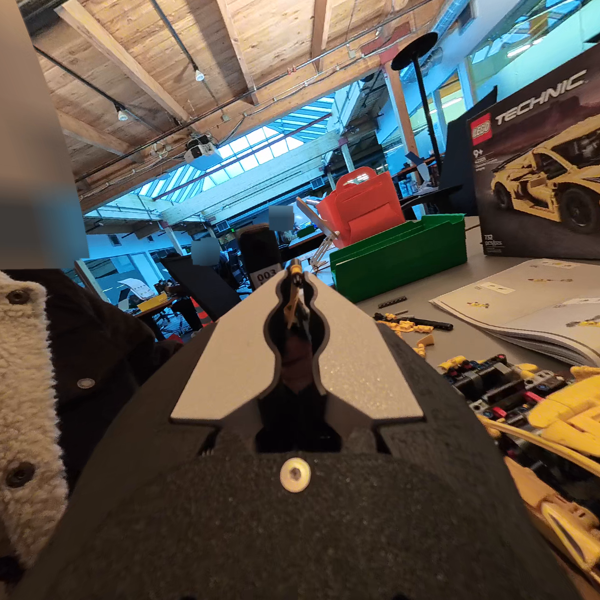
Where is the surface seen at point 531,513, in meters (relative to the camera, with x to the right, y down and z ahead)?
(0.119, 0.110, 0.130)

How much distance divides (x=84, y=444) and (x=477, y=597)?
307 millimetres

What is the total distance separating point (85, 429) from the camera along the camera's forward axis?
9.35 inches

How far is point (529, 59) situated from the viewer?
11.761 ft

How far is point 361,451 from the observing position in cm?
5.6

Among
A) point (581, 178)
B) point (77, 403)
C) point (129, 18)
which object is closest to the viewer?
point (77, 403)

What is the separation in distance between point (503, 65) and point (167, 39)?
5199mm

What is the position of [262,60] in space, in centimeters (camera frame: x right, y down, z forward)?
(-58.0, -374.8, 398.0)

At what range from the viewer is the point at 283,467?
51 mm

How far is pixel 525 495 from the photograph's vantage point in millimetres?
131

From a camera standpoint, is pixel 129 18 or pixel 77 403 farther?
pixel 129 18

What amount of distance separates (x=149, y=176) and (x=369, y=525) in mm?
5999

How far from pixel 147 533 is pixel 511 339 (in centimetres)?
35.2

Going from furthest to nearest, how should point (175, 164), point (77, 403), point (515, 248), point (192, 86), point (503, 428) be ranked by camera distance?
point (175, 164), point (192, 86), point (515, 248), point (77, 403), point (503, 428)

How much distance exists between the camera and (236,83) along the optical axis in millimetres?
4182

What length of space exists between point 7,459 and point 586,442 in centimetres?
34.0

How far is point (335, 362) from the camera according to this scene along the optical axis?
0.259 ft

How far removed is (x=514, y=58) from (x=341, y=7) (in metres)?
2.939

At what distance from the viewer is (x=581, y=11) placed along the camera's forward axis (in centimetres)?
294.3

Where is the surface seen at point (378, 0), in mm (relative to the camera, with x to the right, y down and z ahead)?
(1173, -4458, 3786)

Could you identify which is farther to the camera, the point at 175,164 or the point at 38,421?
the point at 175,164

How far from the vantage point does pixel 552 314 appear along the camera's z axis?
27.2cm
